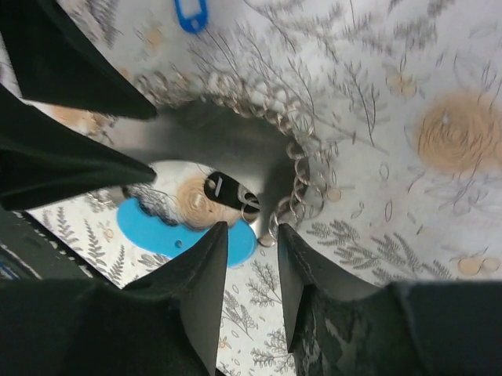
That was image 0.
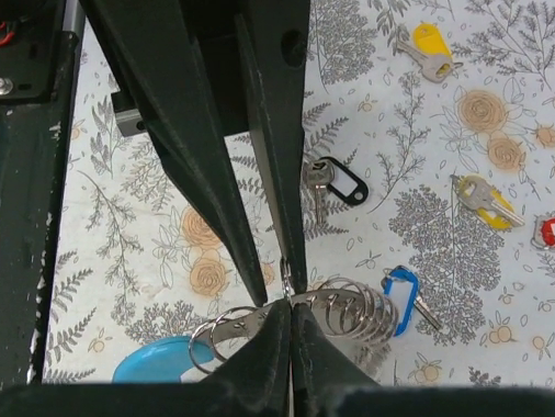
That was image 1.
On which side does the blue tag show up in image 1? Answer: Right
